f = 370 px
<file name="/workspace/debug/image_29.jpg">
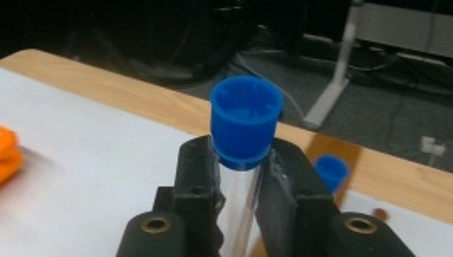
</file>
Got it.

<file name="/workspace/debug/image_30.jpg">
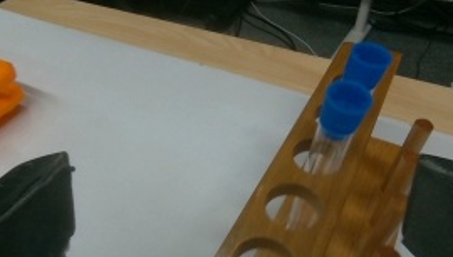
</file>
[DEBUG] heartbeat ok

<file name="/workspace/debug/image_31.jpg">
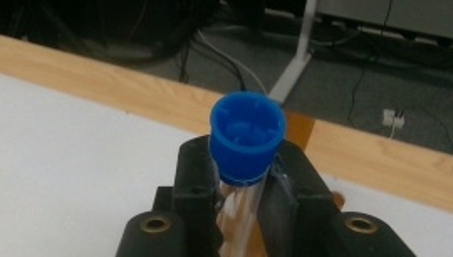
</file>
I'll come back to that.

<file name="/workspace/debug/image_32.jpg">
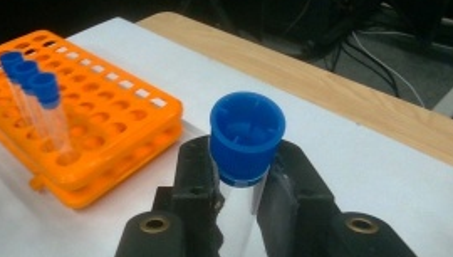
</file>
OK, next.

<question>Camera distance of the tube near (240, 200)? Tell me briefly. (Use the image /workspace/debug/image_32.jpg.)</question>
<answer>0.09 m or so.</answer>
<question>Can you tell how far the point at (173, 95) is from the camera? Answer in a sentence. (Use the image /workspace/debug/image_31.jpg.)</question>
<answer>The point at (173, 95) sits about 0.42 m away.</answer>
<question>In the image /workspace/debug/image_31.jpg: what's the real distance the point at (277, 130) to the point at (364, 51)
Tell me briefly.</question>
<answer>1.91 m</answer>
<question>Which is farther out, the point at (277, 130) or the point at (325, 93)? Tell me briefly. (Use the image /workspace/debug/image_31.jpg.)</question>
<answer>The point at (325, 93), by depth.</answer>
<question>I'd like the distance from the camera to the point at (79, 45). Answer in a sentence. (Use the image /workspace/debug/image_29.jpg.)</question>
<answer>The depth is 1.58 m.</answer>
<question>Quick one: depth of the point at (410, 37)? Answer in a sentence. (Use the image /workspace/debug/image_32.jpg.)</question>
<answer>The point at (410, 37) sits about 1.85 m away.</answer>
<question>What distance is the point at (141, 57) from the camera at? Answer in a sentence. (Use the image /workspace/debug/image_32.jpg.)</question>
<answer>It's roughly 0.47 m from the lens.</answer>
